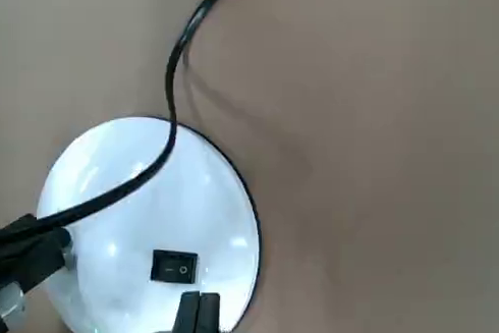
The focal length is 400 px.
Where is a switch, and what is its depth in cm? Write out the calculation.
Location: (173, 266)
Edges: (151, 264), (197, 270)
Apparent size = √((197 - 151)² + (270 - 264)²) = 46 px
Real size ≈ 2.5 cm
Distance from the camera = focal length · real size / apparent size = 400 · 2.5 / 46 = 21.7 cm
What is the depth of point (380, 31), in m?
0.184
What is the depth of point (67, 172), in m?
0.228
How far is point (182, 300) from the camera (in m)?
0.141
